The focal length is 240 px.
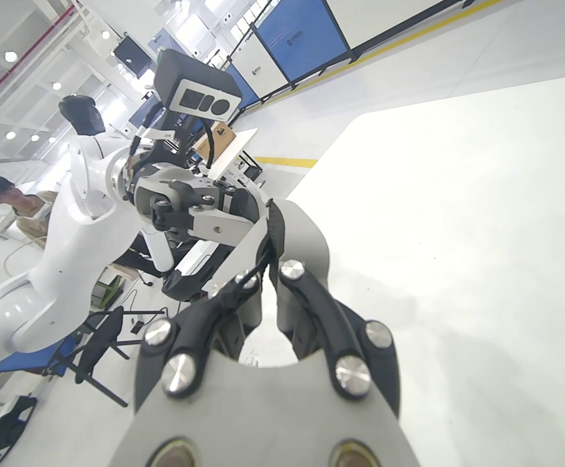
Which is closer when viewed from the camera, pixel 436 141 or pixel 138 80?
pixel 436 141

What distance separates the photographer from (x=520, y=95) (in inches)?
13.38

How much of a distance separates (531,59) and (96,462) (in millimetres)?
3647

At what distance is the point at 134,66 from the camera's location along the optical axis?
3954 mm

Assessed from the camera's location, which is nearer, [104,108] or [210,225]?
[210,225]

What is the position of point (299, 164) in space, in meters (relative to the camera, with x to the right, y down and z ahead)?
(0.173, -0.658, 2.077)

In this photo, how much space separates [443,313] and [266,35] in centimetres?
405.1

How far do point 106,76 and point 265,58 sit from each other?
11.074 ft

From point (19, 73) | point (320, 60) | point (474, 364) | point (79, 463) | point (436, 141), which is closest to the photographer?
point (474, 364)

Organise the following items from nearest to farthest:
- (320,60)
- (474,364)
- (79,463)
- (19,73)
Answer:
1. (474,364)
2. (79,463)
3. (320,60)
4. (19,73)

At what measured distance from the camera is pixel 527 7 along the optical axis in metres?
1.26

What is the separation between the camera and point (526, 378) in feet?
0.66

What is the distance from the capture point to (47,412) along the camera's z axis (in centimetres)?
288.4

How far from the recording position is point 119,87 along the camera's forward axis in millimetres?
4265

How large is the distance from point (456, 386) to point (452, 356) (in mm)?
25

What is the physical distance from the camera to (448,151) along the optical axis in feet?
1.20

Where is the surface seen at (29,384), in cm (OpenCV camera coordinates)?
(-400.2, 237.9, 353.9)

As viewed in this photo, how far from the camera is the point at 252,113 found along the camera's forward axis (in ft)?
14.70

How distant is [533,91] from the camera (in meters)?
0.33

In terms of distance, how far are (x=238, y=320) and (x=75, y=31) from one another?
6200mm

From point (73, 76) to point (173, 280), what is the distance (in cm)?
549.1

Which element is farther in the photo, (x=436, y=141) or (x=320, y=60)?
(x=320, y=60)

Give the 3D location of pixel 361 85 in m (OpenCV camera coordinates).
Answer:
(0.770, -1.445, 2.114)
